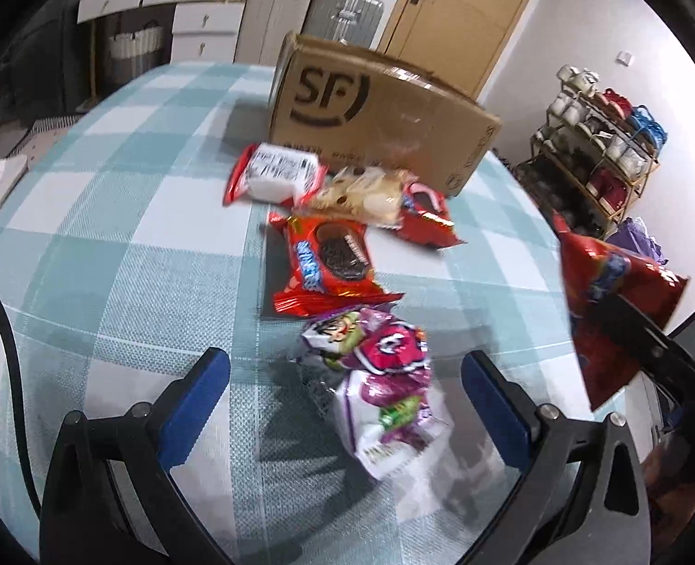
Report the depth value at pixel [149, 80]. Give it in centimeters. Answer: ~28.2 centimeters.
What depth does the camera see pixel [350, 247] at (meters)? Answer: ~0.157 meters.
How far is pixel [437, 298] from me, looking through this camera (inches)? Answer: ~7.8 inches.
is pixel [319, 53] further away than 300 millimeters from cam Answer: Nope.
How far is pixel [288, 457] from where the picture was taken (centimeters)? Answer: ~11.0 centimeters.
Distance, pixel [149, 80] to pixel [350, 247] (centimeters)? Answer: ~46.4 centimeters.
